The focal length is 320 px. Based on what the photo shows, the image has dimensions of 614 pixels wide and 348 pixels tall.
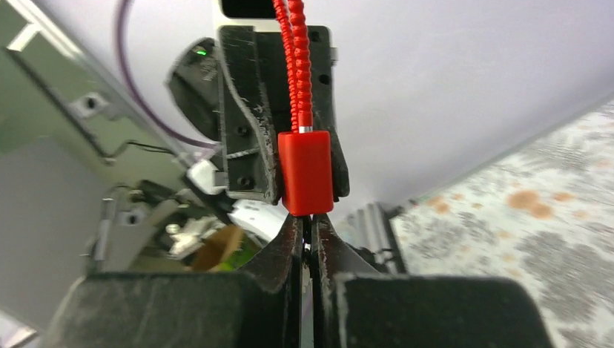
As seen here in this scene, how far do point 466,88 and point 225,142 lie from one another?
0.623m

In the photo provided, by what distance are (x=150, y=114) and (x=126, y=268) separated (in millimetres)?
1931

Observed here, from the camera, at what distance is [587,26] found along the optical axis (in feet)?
1.951

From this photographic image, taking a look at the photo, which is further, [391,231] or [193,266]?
[193,266]

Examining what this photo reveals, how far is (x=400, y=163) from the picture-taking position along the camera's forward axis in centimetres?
74.7

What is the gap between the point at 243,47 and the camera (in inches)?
7.12

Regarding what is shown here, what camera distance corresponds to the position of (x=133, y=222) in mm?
822

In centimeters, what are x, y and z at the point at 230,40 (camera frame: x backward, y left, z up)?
(-18.1, 4.3, 7.5)

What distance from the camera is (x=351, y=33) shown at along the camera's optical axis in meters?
0.620

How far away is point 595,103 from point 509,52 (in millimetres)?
190

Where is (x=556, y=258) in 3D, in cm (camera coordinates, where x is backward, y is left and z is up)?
(-42.9, -34.1, -11.6)

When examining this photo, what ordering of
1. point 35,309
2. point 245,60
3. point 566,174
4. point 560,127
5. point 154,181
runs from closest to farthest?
point 245,60, point 566,174, point 560,127, point 154,181, point 35,309

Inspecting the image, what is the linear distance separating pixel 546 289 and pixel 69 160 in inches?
103.77

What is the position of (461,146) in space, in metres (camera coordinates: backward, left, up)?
(-0.719, -0.349, 0.062)

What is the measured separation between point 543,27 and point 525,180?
0.298m

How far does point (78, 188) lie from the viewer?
215.3 centimetres

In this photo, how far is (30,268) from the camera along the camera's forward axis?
1.807 m

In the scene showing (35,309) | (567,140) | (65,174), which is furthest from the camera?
(65,174)

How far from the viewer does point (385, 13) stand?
0.601 m

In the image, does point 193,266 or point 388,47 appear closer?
point 388,47

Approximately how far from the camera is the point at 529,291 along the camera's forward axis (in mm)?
419

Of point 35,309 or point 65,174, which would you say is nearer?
point 35,309
